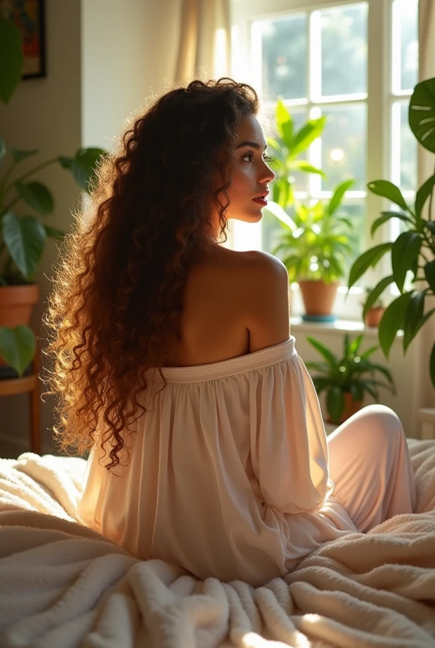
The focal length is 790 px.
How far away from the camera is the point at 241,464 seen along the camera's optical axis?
1.56 metres

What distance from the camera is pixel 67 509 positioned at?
1916 mm

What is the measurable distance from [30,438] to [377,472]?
226 centimetres

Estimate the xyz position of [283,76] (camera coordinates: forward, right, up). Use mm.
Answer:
(3911, 325, 1225)

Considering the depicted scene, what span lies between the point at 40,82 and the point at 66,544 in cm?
265

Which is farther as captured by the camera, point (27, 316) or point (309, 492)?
point (27, 316)

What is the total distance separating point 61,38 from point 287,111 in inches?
42.9

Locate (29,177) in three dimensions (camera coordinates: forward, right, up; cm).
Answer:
(369, -88, 68)

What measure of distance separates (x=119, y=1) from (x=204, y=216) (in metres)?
2.40

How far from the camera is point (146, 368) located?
156 centimetres

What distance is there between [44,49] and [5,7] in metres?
0.31

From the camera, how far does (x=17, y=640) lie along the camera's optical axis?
1.15 metres

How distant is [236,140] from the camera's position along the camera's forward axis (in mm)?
1617

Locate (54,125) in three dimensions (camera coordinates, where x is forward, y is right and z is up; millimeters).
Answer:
(3577, -734, 898)

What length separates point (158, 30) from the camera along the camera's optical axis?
3807 mm

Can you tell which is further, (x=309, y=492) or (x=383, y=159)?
(x=383, y=159)

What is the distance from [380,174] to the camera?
3563 millimetres

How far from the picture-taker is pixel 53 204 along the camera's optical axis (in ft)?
11.4

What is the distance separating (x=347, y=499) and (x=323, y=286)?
6.35 ft

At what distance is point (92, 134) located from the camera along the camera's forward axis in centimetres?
353

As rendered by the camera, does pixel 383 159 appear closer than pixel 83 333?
No
